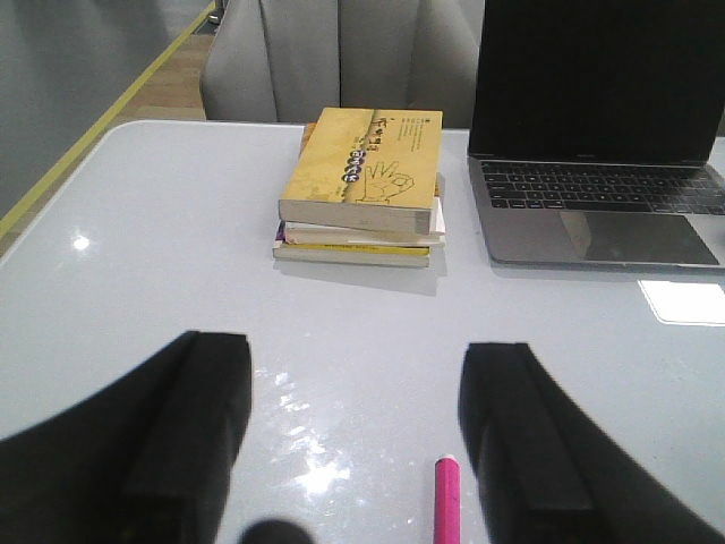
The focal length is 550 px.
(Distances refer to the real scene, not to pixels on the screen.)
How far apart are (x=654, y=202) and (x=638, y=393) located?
282 millimetres

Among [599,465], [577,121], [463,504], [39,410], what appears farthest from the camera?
[577,121]

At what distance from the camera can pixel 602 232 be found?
0.583 m

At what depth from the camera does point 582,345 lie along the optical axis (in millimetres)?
471

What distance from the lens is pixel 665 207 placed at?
621 millimetres

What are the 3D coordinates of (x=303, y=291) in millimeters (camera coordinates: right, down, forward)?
(-56, 42, 517)

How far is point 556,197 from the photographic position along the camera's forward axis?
63.4cm

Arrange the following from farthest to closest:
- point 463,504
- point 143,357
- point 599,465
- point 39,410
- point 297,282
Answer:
point 297,282 → point 143,357 → point 39,410 → point 463,504 → point 599,465

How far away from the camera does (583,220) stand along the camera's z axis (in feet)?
1.971

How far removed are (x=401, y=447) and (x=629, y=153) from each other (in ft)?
1.662

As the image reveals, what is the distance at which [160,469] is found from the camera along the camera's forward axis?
0.075 metres

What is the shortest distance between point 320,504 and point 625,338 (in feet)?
0.961

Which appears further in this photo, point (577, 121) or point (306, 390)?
point (577, 121)

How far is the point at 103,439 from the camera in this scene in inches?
2.87

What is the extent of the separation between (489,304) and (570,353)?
8.0 centimetres

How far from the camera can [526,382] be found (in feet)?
0.317

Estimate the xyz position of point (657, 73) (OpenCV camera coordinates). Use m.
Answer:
(0.343, -0.203, 0.655)

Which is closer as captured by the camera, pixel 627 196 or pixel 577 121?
pixel 627 196

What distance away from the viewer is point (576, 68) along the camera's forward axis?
654mm

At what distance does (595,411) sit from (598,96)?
407mm

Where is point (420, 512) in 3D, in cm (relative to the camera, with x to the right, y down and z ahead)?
(3.7, 17.0, 35.8)

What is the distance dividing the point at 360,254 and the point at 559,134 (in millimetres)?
323

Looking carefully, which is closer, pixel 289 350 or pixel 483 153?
pixel 289 350
